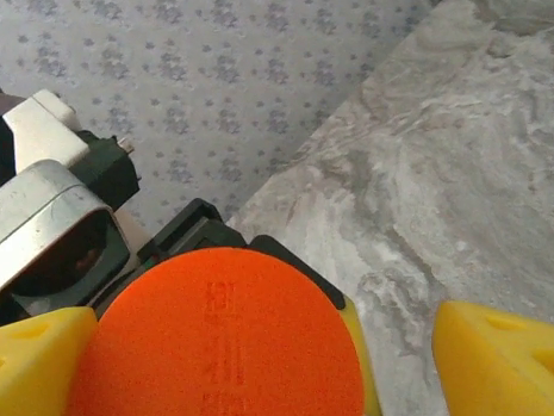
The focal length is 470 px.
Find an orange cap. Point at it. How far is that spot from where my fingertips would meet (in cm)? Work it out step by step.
Where the fingertips would meet: pixel (266, 326), depth ≈ 9.3 cm
Orange cap: pixel (221, 343), depth ≈ 8.2 cm
Forward = object depth − fingertip depth = 8.2 − 9.3 = -1.1 cm
Right of the fingertips ≈ -0.8 cm
Down from the fingertips ≈ -0.1 cm
Distance = √(forward² + right² + down²) = √((-1.1)² + (-0.8)² + (-0.1)²) = 1.4 cm
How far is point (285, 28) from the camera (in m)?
0.760
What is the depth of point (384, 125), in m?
0.644
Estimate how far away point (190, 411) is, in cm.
7.7
